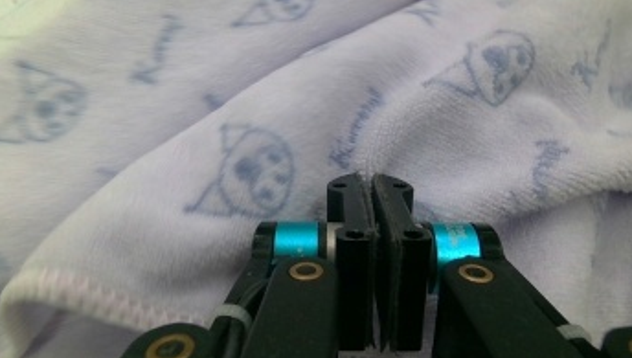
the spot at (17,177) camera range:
12.5 centimetres
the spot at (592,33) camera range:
17.5 centimetres
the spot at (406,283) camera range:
7.9 centimetres
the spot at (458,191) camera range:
12.4 centimetres
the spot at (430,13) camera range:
17.0 centimetres
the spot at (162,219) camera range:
10.0 centimetres
